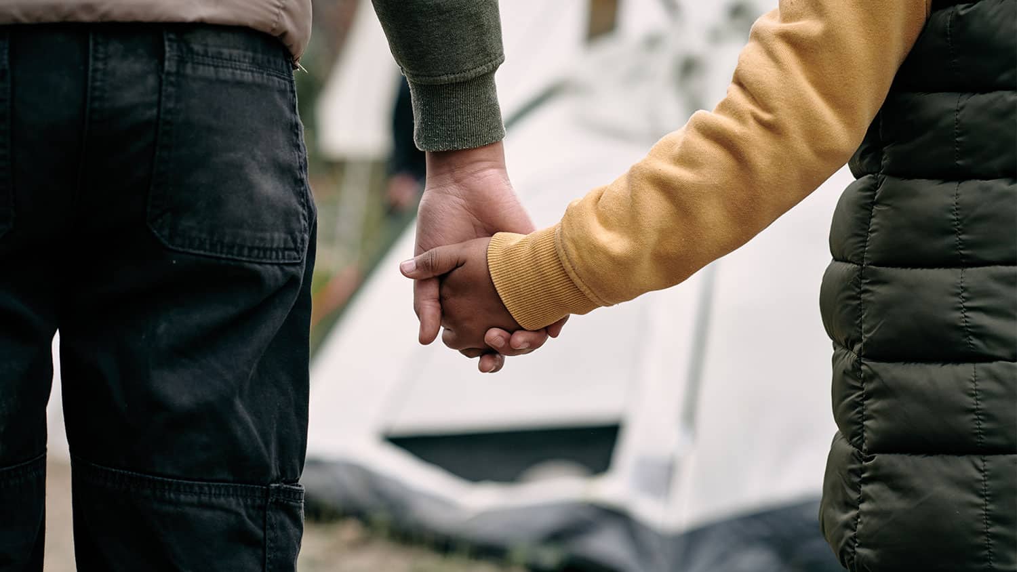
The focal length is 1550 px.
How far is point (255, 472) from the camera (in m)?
1.028
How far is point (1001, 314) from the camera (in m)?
1.075
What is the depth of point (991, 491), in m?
1.070
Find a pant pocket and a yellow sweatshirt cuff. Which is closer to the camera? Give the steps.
Pant pocket: pixel (229, 150), depth ≈ 100.4 cm
Yellow sweatshirt cuff: pixel (534, 278), depth ≈ 125.1 cm
Comparison: 100.4 < 125.1
Closer: pant pocket
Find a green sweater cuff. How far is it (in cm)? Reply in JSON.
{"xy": [457, 114], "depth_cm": 128.6}
